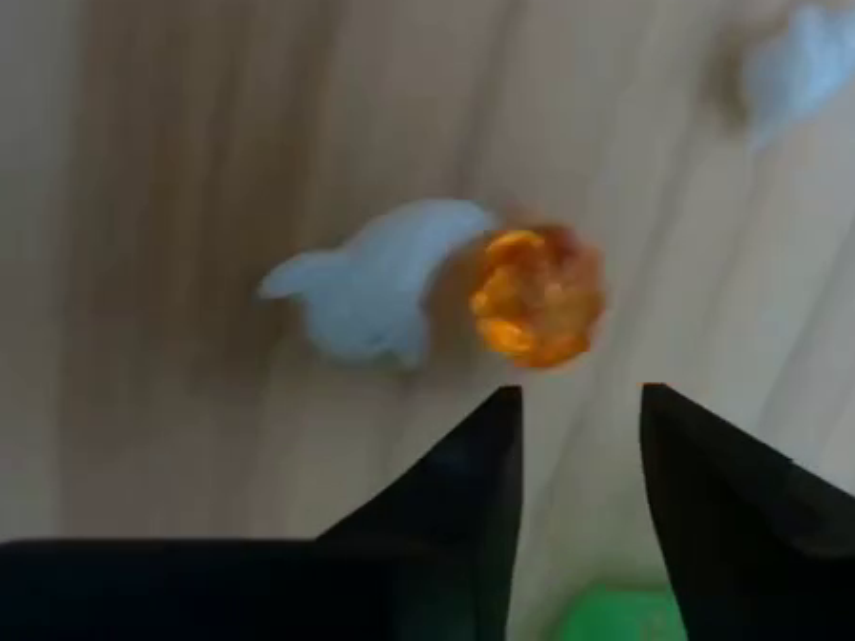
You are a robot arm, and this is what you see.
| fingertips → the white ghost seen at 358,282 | 4.4cm |
